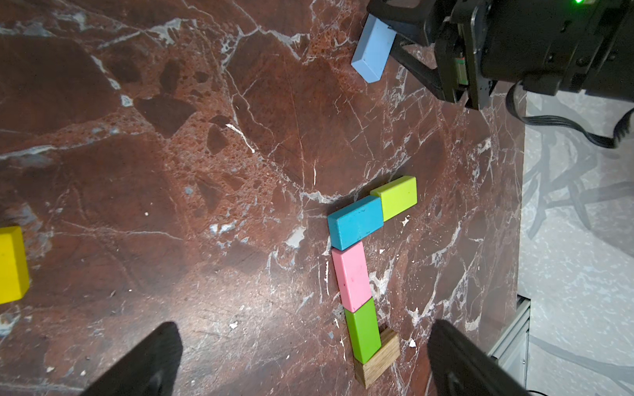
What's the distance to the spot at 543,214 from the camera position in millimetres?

Roughly 628 mm.

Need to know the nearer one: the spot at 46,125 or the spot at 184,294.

The spot at 46,125 is closest.

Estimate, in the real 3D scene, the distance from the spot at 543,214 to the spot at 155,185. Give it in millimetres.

Around 775 mm, point to point.

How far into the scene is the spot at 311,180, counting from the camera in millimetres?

Roughly 230 mm from the viewpoint.

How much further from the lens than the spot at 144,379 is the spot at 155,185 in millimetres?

About 82 mm.

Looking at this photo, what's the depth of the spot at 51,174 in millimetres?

Somewhere near 127 mm.

